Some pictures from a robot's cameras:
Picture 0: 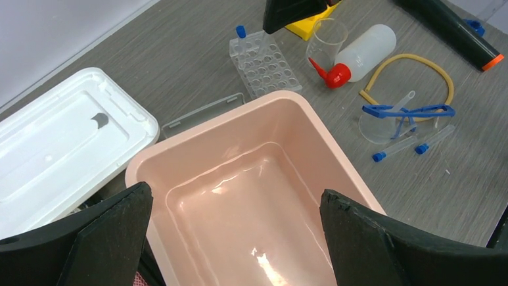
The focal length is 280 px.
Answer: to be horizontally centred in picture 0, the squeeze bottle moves left.
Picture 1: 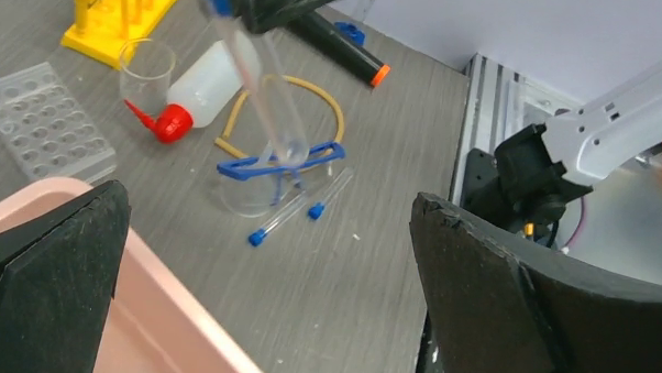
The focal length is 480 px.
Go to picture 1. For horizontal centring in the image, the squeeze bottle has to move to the right.
